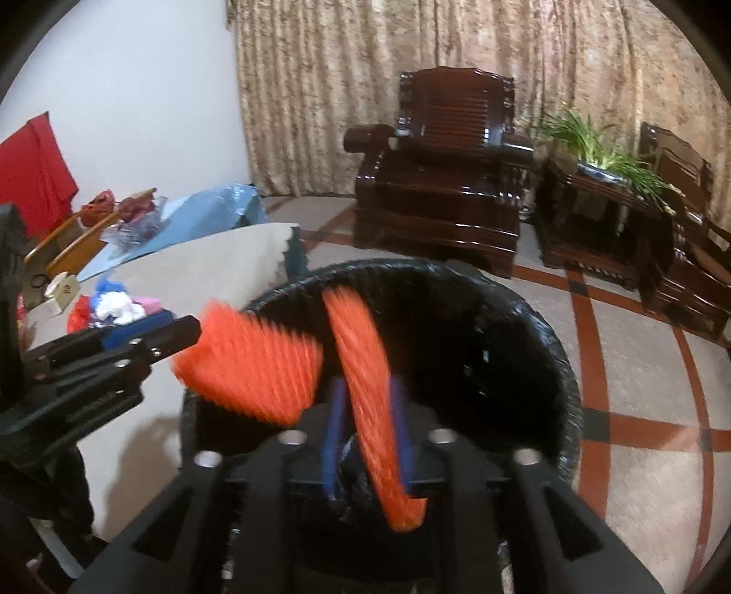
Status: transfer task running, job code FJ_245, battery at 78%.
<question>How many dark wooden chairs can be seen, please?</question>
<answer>Two</answer>
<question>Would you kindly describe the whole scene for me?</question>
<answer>A black-lined bin stands in the foreground beside a pale table with assorted items on it, with black robotic gripper parts and two bright orange ridged pieces in front of it. Behind it are dark carved wooden chairs and a small side table holding a leafy green plant, in front of patterned beige curtains. The floor has pale tiles crossed by reddish-brown bands.</answer>
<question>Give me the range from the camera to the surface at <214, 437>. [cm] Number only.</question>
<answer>19.6</answer>
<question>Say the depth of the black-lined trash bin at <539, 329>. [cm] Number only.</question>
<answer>22.7</answer>
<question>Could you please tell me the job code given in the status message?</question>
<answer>FJ_245</answer>
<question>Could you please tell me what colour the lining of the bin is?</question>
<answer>Black</answer>
